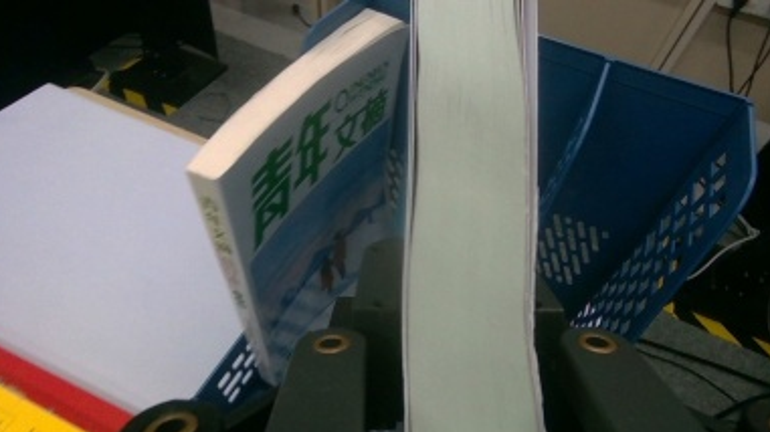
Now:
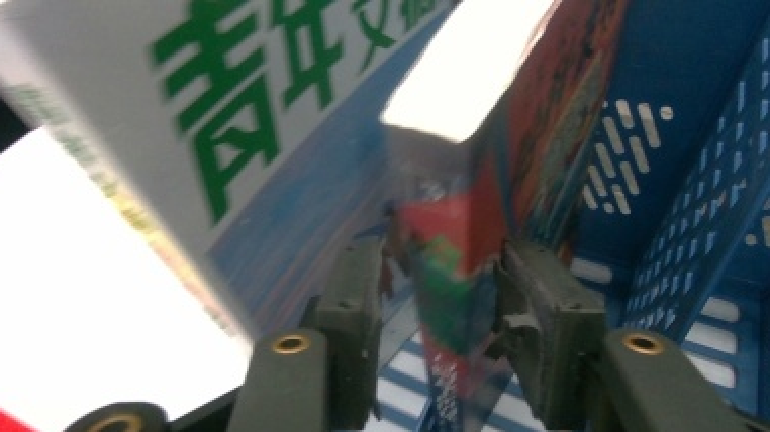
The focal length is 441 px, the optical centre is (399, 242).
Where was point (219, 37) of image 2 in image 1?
[276, 165]
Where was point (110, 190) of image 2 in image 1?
[219, 236]
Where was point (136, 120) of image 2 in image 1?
[241, 207]
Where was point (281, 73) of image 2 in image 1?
[296, 173]
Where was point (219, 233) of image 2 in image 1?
[256, 254]
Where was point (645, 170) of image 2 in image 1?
hidden
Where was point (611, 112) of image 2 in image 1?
hidden
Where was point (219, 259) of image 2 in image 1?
[252, 267]
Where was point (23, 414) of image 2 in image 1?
[26, 355]
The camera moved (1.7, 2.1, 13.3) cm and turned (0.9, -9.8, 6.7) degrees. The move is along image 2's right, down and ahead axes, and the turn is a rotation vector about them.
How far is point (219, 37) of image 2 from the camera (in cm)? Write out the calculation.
Same point in image 1: (276, 165)
Lens distortion: small
Corrected for the turn = (276, 165) rotated by (-0.9, 9.8, -6.7) degrees = (347, 185)
Disparity in y = 185 - 37 = 148 px
Pixels from centre = 185 - 242 = -57 px
Depth = (focal length · move down - pixels from centre · move ahead) / disparity = (441 · 2.1 - (-57) · 13.3) / 148 = (926.1 - (-758.1)) / 148 = 1684.2 / 148 = 11.4 cm
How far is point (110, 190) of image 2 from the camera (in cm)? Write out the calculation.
Same point in image 1: (219, 236)
Lens distortion: small
Corrected for the turn = (219, 236) rotated by (-0.9, 9.8, -6.7) degrees = (303, 259)
Disparity in x = 303 - 110 = 193 px
Pixels from centre = 303 - 399 = -96 px
Depth = (focal length · move right - pixels from centre · move ahead) / disparity = (441 · 1.7 - (-96) · 13.3) / 193 = (749.7 - (-1276.8)) / 193 = 2026.5 / 193 = 10.5 cm
